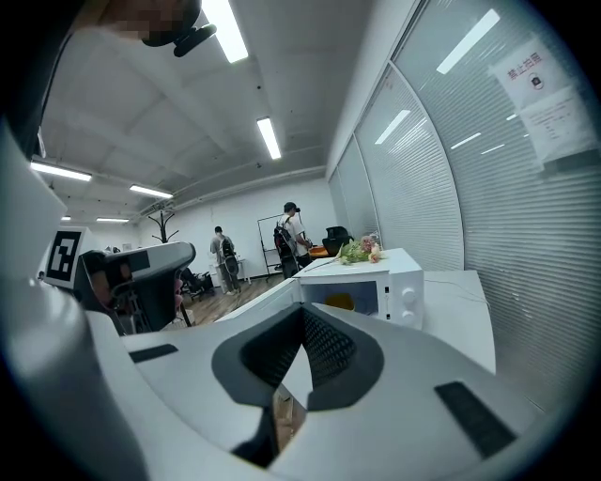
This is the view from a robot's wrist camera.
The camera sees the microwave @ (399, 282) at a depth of 40.4 cm.
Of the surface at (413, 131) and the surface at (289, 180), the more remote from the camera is the surface at (289, 180).
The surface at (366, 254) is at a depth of 57.5 cm.
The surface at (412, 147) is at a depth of 91.9 cm.
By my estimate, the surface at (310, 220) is 448.4 cm from the camera.
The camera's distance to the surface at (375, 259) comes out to 54.1 cm.
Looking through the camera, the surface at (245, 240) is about 460.1 cm away.
